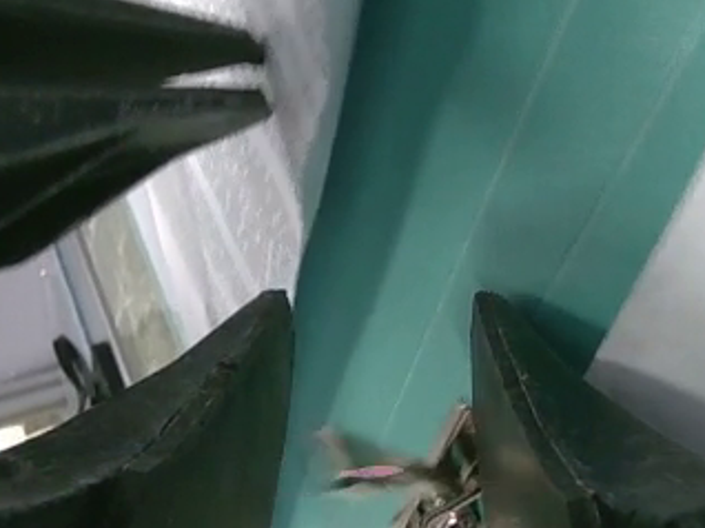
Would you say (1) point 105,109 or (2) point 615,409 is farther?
(1) point 105,109

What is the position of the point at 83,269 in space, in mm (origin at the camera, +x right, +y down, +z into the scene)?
(-182, 3, 605)

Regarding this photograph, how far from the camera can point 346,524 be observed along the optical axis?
0.244 meters

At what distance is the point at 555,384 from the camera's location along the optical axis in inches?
3.90

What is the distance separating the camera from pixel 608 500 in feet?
0.208

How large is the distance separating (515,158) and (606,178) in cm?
2.1

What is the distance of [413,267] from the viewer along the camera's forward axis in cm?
17.6

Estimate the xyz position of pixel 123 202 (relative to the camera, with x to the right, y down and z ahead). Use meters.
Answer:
(-0.112, -0.030, 0.436)

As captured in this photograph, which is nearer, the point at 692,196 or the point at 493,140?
the point at 692,196

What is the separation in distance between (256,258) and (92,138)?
8.7 centimetres

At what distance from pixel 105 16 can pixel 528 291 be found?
0.365ft

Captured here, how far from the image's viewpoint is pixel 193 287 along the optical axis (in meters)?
0.339

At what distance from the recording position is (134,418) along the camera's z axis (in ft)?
0.301

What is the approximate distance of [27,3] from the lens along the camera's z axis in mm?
178

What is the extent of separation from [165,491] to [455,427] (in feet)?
0.319

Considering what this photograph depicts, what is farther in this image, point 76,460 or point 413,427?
point 413,427

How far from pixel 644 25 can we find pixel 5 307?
0.766 m

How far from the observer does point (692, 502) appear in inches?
2.55

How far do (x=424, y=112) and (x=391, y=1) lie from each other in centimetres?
2.2

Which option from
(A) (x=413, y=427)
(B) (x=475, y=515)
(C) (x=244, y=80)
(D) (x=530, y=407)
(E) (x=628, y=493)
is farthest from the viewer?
(C) (x=244, y=80)

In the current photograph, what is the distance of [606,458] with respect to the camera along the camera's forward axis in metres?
0.078

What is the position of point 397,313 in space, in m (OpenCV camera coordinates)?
(0.010, 0.010, 0.187)

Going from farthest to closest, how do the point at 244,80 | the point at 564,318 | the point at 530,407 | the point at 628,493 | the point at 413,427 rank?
the point at 244,80, the point at 413,427, the point at 564,318, the point at 530,407, the point at 628,493
